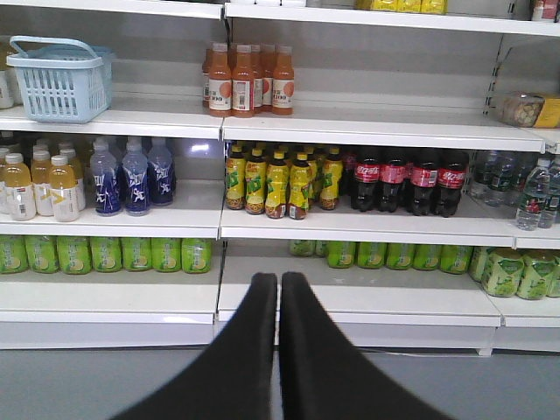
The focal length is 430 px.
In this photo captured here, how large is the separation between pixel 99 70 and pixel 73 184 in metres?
0.322

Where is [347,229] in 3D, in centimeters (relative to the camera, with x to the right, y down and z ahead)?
(20.6, 10.1, 128.8)

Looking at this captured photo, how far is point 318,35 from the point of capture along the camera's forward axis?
1393mm

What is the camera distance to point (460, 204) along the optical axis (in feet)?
4.982

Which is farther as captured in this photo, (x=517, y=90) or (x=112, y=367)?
(x=517, y=90)

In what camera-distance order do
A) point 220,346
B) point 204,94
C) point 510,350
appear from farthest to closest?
point 510,350 → point 204,94 → point 220,346

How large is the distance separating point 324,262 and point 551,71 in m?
1.011

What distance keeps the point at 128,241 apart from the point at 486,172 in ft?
4.115

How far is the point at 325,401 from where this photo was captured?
2.45 inches

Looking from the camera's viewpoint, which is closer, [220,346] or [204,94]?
[220,346]

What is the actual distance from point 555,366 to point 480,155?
2.414 ft

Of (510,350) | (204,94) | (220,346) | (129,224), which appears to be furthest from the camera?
(510,350)

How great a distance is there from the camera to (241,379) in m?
0.069

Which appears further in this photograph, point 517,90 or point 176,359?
point 517,90

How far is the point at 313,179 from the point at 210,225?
0.353 metres

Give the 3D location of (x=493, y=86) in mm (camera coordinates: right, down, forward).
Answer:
(728, -373, 1483)

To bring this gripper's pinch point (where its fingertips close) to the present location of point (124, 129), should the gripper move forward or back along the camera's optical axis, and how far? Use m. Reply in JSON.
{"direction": "forward", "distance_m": 1.004}

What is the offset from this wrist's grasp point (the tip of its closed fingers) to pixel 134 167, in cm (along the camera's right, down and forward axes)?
(-41.1, -11.1, 112.4)

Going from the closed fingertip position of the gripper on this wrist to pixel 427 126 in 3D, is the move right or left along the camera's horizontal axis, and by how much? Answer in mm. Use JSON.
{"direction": "right", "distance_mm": 438}

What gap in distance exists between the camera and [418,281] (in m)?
1.511

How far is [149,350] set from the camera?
1.347 meters

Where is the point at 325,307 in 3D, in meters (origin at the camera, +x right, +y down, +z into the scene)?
(0.148, 0.347, 1.348)

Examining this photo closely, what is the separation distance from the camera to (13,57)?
3.300 ft

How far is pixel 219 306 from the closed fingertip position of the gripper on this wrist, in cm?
125.5

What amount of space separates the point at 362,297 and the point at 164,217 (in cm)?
67.5

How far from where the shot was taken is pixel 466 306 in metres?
1.399

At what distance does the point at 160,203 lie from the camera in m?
1.368
